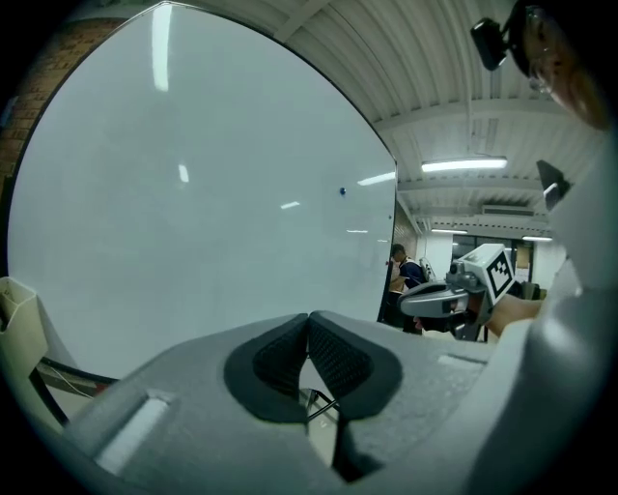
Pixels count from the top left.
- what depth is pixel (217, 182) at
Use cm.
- ~19.8cm
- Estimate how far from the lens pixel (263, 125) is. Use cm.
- ~23.1cm
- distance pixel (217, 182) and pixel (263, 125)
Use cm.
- ~15.1cm
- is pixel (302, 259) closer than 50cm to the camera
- yes
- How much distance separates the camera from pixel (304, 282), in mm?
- ~327mm
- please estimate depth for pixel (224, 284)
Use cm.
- ~21.6cm
